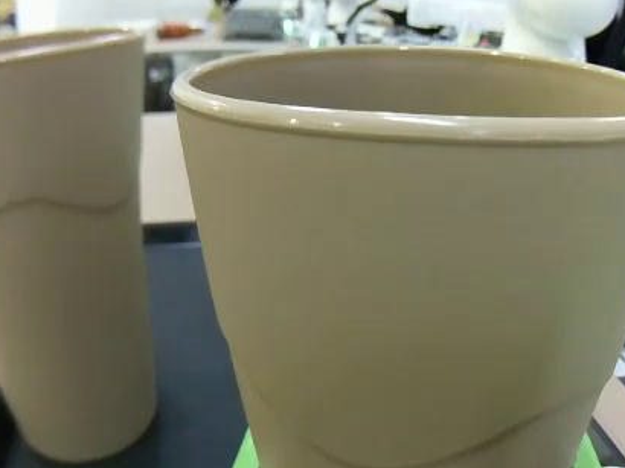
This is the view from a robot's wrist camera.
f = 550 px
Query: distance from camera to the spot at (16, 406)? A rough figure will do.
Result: The camera sees the spot at (16, 406) at a depth of 7 inches.
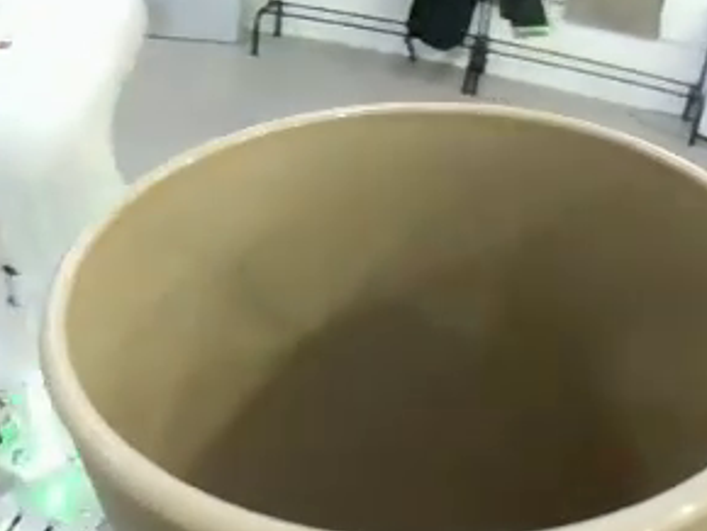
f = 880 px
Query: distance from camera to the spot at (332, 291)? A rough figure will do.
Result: The camera sees the spot at (332, 291) at a depth of 5 inches.
